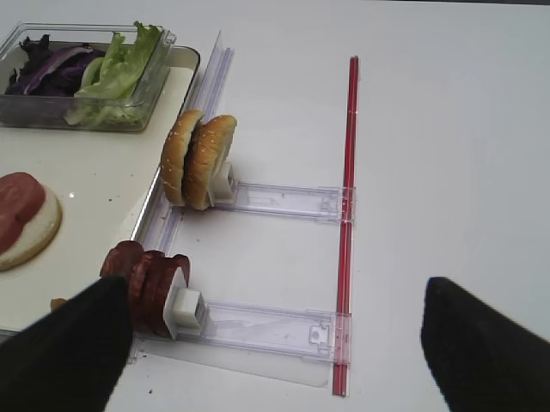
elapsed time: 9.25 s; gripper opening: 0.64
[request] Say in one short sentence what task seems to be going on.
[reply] A burger or sandwich seems to be being assembled.
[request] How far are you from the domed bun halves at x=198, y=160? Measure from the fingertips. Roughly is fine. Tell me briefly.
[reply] 24 cm.
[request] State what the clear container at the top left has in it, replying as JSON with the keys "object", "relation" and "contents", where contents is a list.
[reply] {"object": "clear container", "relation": "holds", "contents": ["green lettuce", "purple leafy vegetable"]}
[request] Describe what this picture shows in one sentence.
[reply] Burger ingredients are laid out on a white surface, with buns and reddish-brown patty-like pieces standing upright by clear plastic tracks, a clear container of leafy vegetables, and a pale board holding a round bun-like piece with a reddish slice on top.
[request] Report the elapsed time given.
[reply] 9.25 s
